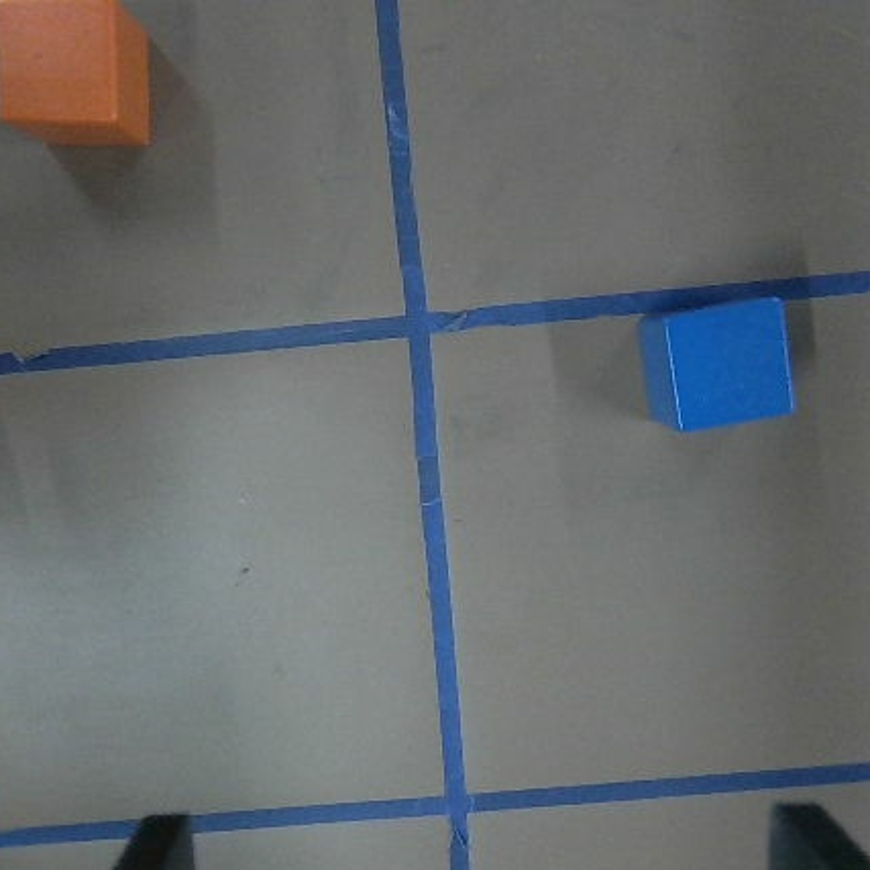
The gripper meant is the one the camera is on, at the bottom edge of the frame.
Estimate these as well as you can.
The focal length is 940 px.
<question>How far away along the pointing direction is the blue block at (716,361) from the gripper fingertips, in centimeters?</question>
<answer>23.9cm more.</answer>
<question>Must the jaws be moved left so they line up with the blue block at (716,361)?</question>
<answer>No</answer>
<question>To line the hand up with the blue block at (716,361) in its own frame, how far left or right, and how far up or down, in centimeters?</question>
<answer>You'd move 11.6cm to the right and 8.9cm up.</answer>
